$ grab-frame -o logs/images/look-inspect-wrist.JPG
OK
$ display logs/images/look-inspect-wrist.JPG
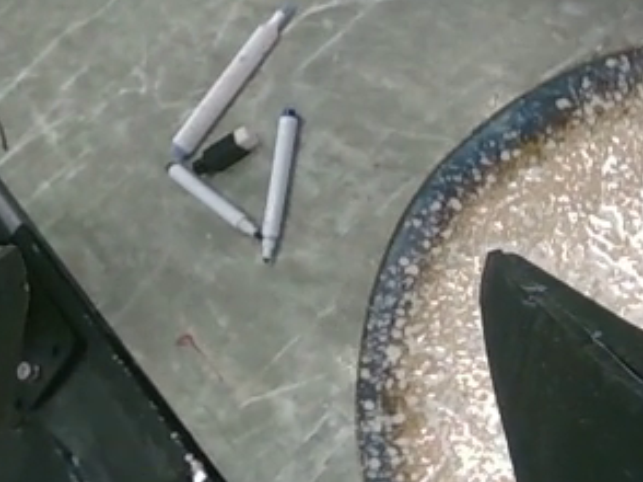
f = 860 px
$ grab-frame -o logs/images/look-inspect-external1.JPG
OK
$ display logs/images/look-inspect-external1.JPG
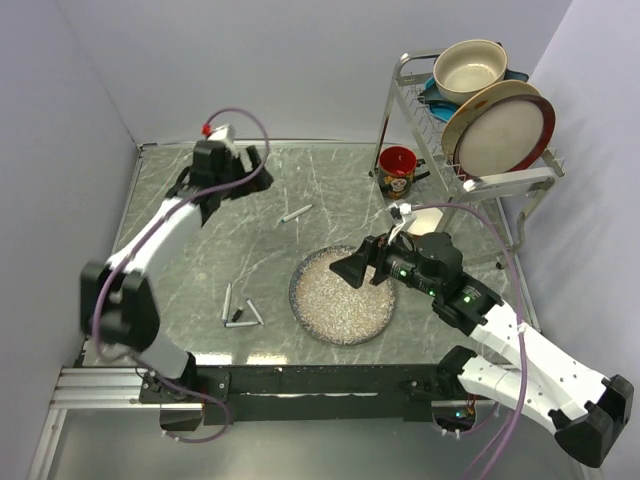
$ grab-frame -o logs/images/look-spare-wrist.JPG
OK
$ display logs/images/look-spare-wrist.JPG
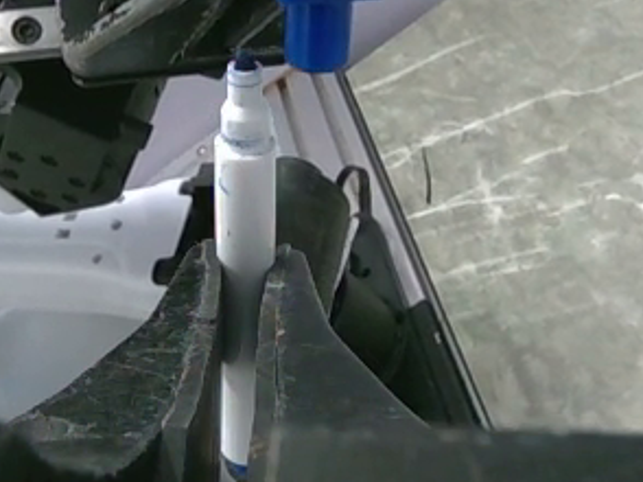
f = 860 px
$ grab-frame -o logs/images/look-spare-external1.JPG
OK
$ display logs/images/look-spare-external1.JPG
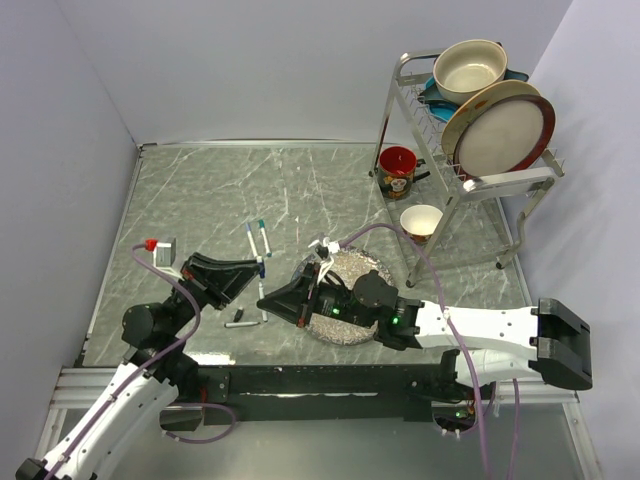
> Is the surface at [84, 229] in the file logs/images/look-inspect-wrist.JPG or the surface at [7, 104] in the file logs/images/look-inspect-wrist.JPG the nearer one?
Comparing the surface at [84, 229] in the file logs/images/look-inspect-wrist.JPG and the surface at [7, 104] in the file logs/images/look-inspect-wrist.JPG, the smaller distance from the camera belongs to the surface at [84, 229] in the file logs/images/look-inspect-wrist.JPG.
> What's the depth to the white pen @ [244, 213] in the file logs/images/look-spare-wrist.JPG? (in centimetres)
In camera coordinates, the white pen @ [244, 213] in the file logs/images/look-spare-wrist.JPG has a depth of 12.7 centimetres.
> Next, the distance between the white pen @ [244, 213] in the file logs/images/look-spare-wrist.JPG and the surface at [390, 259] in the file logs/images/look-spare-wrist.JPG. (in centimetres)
Taking depth into account, the white pen @ [244, 213] in the file logs/images/look-spare-wrist.JPG and the surface at [390, 259] in the file logs/images/look-spare-wrist.JPG are 40.1 centimetres apart.
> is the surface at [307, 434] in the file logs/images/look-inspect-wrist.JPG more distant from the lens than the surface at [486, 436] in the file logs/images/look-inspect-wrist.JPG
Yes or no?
Yes
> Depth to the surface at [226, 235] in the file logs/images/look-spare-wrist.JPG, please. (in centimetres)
The surface at [226, 235] in the file logs/images/look-spare-wrist.JPG appears at a camera distance of 13.0 centimetres.
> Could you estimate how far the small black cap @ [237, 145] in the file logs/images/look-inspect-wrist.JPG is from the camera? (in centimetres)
The distance between the camera and the small black cap @ [237, 145] in the file logs/images/look-inspect-wrist.JPG comes out to 47.6 centimetres.
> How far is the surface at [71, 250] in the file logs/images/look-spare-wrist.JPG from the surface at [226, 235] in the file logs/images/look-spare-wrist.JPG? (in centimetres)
In the real scene, the surface at [71, 250] in the file logs/images/look-spare-wrist.JPG and the surface at [226, 235] in the file logs/images/look-spare-wrist.JPG are separated by 29.4 centimetres, point to point.
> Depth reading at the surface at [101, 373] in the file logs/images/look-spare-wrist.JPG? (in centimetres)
Measured from the camera, the surface at [101, 373] in the file logs/images/look-spare-wrist.JPG is 9.1 centimetres away.
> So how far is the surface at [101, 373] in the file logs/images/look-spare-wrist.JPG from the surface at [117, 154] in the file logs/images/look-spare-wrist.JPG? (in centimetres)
Going straight from the surface at [101, 373] in the file logs/images/look-spare-wrist.JPG to the surface at [117, 154] in the file logs/images/look-spare-wrist.JPG covers 21.9 centimetres.
